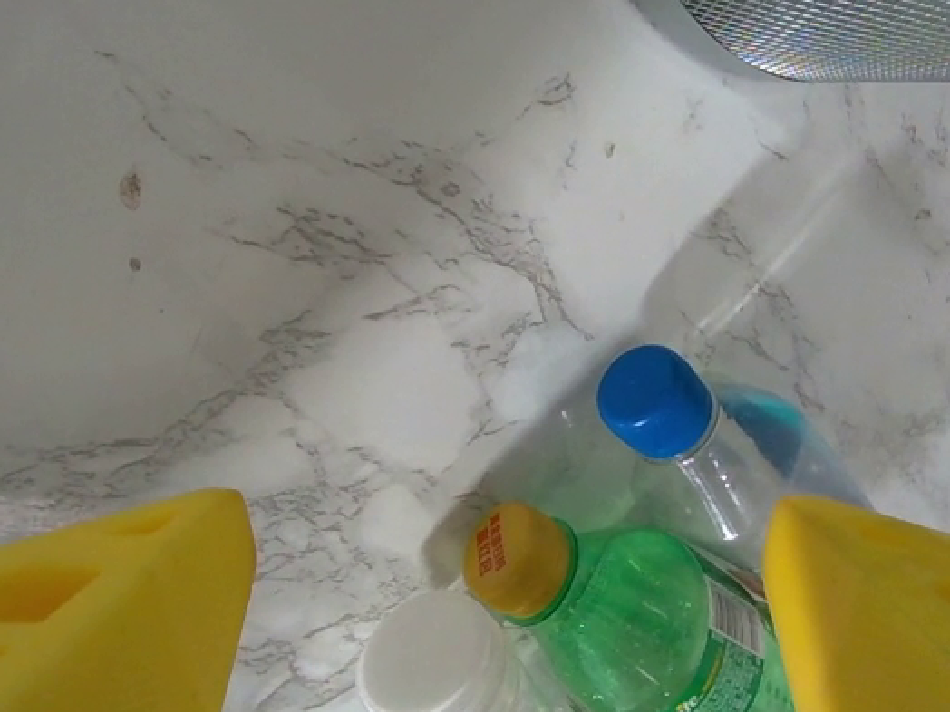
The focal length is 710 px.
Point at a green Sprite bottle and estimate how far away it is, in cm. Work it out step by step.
Pixel: (649, 638)
Edges: (585, 703), (701, 556)
Apparent size = sqrt((701 - 585)**2 + (703 - 556)**2) = 187 px
Real size ~ 5.6 cm
Distance = focal length * real size / apparent size = 710 * 5.6 / 187 = 21.3 cm
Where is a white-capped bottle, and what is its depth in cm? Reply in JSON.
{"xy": [432, 683], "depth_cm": 18.7}
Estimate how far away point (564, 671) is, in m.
0.208
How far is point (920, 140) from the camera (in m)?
0.320
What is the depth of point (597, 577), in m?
0.205
